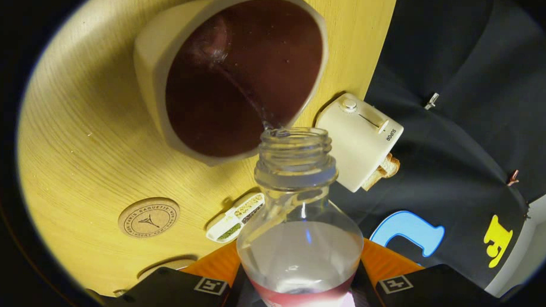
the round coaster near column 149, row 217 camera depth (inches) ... 9.2
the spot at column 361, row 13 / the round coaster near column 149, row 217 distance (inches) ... 20.1
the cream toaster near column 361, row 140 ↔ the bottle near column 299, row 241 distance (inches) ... 11.7
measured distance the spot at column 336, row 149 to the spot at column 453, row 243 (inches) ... 29.4
